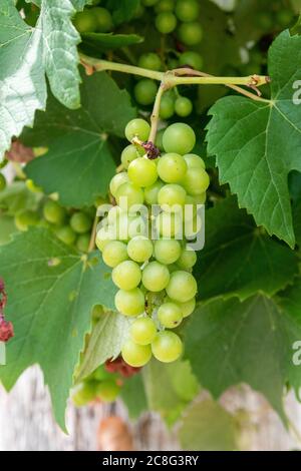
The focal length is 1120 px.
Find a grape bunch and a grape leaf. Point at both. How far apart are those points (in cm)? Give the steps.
Grape bunch: pixel (159, 255), depth ≈ 58.1 cm
Grape leaf: pixel (79, 142), depth ≈ 74.5 cm
Offset in the image plane ≈ 8.9 cm
Depth offset = 74.5 - 58.1 = 16.4 cm
Total distance = √(offset in the image plane² + depth offset²) = √(8.9² + 16.4²) = 18.7 cm
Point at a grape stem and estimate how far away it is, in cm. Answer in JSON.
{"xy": [181, 76], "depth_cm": 65.4}
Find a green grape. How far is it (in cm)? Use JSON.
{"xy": [167, 347], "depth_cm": 58.0}
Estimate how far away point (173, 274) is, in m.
0.590
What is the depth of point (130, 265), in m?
0.580
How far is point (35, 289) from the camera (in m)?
0.713
